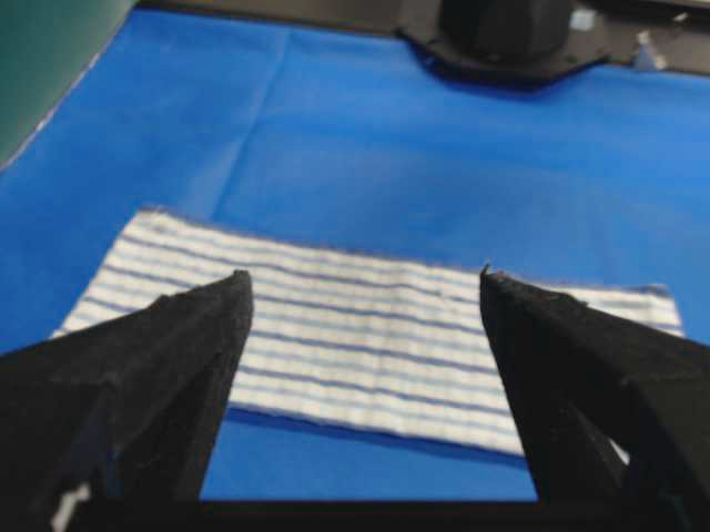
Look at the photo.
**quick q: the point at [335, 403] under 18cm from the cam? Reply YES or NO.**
NO

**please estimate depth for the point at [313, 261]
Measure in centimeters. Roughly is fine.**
50

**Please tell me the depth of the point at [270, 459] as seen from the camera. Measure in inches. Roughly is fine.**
16

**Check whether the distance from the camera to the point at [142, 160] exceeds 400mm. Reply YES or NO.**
YES

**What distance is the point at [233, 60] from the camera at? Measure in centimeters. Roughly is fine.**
68

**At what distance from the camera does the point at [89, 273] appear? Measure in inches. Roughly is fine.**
19

